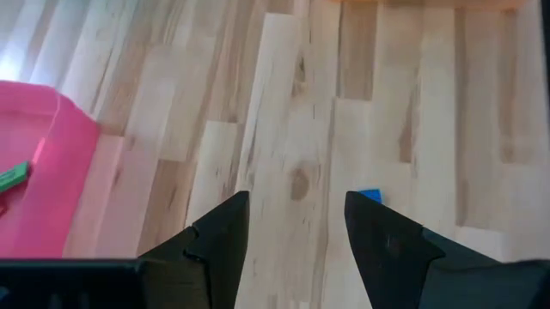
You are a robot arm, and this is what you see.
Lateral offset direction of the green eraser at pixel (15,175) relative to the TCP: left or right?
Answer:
left
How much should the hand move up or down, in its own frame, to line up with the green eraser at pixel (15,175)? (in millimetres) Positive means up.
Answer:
-61
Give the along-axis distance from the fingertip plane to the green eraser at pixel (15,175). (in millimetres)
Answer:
166
